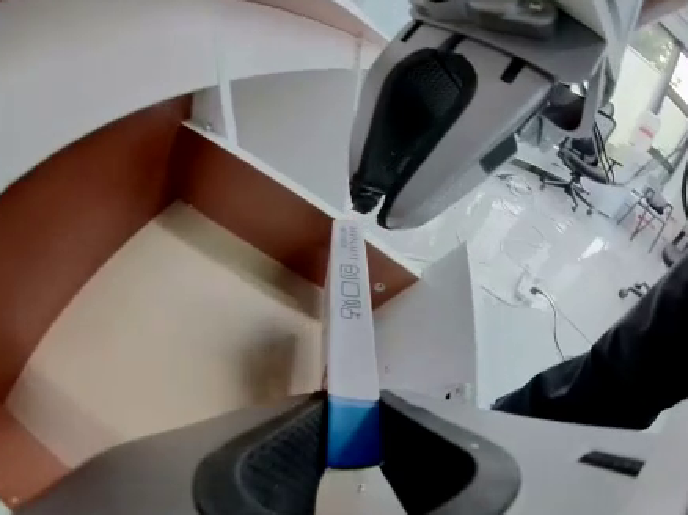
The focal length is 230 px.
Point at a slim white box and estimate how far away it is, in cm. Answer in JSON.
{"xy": [347, 303], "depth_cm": 12.1}
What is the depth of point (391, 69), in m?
0.096
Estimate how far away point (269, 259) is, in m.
0.245
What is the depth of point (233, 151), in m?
0.177
